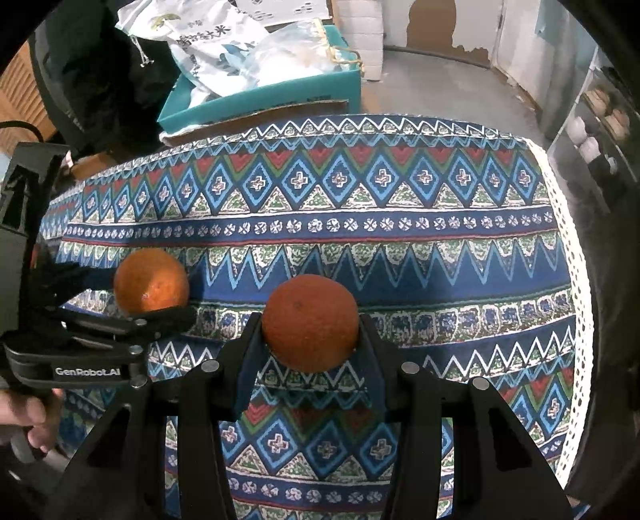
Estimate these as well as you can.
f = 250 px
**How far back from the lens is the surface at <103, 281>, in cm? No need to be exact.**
15 centimeters

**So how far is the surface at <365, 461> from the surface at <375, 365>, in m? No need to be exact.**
0.11 meters

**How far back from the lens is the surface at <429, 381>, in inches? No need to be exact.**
3 inches

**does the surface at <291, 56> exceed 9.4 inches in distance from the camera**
Yes

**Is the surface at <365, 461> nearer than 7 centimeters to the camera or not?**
No

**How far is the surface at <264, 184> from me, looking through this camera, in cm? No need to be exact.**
21 centimeters

